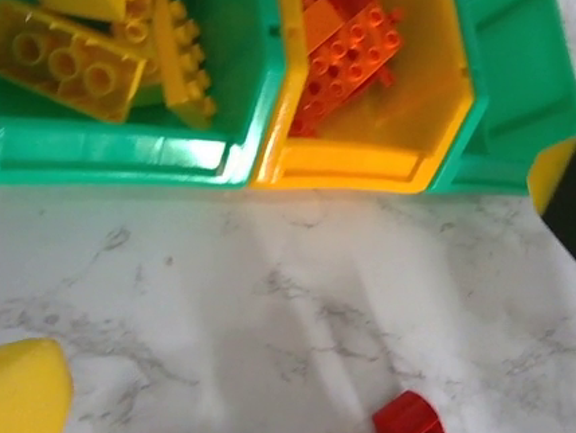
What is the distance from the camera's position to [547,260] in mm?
421

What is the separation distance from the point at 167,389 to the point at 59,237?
0.278 feet

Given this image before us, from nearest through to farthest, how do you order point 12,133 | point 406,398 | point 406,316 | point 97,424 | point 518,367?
point 12,133 → point 97,424 → point 406,398 → point 406,316 → point 518,367

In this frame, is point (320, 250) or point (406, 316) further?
point (406, 316)

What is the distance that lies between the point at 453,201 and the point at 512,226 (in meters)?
0.068

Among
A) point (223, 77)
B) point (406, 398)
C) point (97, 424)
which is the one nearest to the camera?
point (97, 424)

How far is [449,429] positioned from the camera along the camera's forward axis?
0.329 m

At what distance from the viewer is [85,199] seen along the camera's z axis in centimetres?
25.0

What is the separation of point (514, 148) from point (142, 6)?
283 millimetres

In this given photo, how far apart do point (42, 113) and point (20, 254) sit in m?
0.063

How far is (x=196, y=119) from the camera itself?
254 millimetres

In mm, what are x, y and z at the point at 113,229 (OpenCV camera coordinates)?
(-82, 6, 254)

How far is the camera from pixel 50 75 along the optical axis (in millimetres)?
233

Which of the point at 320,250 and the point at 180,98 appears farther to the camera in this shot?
the point at 320,250

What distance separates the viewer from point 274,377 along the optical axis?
0.913 ft

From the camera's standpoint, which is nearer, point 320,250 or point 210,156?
point 210,156

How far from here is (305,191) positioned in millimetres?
313

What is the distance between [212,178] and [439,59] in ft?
0.494

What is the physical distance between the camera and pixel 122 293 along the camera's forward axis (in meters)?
0.250

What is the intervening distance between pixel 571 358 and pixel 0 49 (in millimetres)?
435

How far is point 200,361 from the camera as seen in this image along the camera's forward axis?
10.27 inches

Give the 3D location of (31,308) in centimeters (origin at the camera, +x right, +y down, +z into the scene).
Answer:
(-10.8, 3.9, 23.0)

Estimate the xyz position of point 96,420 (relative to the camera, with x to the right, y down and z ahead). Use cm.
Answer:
(-8.2, 8.7, 23.3)
